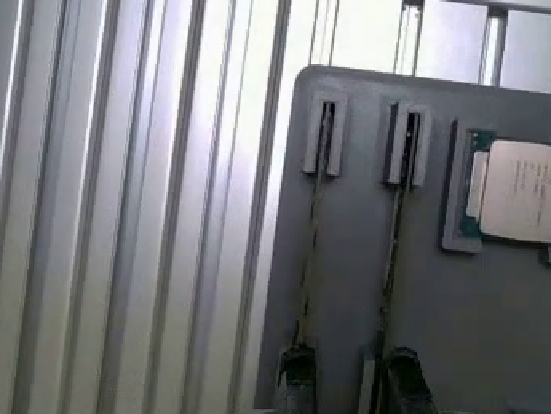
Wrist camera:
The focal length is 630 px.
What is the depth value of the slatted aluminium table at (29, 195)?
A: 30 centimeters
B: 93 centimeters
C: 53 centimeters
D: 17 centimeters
A
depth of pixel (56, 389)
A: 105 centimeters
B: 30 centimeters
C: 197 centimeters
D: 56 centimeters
B
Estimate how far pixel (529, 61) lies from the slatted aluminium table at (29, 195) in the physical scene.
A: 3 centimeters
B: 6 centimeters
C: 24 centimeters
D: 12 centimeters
C
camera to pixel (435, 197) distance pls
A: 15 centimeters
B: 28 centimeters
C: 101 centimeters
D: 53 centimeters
B
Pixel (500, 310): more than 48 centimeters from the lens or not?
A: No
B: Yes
A
